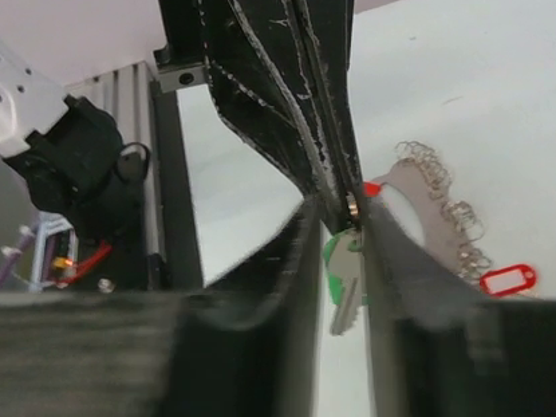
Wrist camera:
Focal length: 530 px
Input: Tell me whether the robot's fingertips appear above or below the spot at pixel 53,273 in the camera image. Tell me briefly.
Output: In the camera image, the robot's fingertips are above the spot at pixel 53,273.
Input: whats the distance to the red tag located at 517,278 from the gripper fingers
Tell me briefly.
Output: The red tag located at 517,278 sits 33.1 centimeters from the gripper's fingertips.
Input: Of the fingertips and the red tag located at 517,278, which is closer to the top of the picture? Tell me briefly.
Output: The fingertips are closer to the top edge than the red tag located at 517,278.
